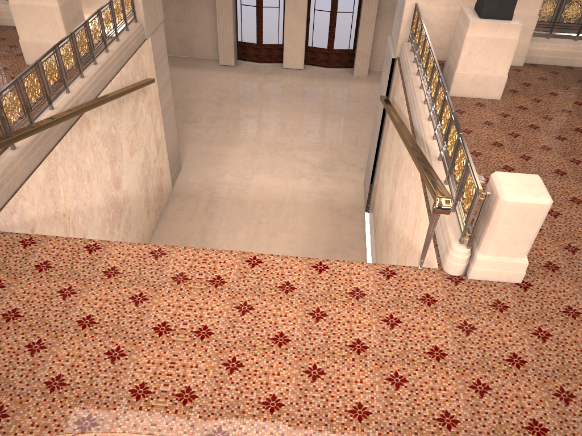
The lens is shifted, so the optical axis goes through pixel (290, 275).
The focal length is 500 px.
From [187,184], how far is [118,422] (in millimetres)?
7795

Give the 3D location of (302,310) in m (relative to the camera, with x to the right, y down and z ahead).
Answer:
(0.09, 0.27, 3.87)

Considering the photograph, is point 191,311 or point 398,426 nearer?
point 398,426

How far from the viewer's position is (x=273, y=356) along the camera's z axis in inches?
139

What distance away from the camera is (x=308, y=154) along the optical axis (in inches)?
450

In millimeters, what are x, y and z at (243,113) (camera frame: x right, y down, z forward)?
(-1208, -4119, 12750)

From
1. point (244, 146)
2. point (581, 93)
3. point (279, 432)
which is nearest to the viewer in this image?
point (279, 432)

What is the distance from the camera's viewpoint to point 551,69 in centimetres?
775

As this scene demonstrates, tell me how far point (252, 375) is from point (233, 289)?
847 millimetres

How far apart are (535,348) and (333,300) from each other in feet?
5.02

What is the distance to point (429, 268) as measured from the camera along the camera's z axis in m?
4.29

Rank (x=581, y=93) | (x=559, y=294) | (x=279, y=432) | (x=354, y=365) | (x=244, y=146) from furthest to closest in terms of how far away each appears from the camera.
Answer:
(x=244, y=146)
(x=581, y=93)
(x=559, y=294)
(x=354, y=365)
(x=279, y=432)

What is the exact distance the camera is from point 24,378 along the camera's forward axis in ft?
10.9

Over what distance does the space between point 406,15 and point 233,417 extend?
674 cm

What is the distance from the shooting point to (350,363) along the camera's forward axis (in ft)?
11.6

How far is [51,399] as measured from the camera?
3220 millimetres

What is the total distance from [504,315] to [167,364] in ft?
8.49

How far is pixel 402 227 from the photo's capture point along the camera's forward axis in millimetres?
6116

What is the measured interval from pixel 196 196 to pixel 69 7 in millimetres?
4015

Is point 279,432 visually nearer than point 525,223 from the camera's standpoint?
Yes

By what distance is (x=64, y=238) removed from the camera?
438cm

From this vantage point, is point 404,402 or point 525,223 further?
point 525,223

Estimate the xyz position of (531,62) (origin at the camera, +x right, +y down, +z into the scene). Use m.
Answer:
(3.79, -3.36, 7.89)
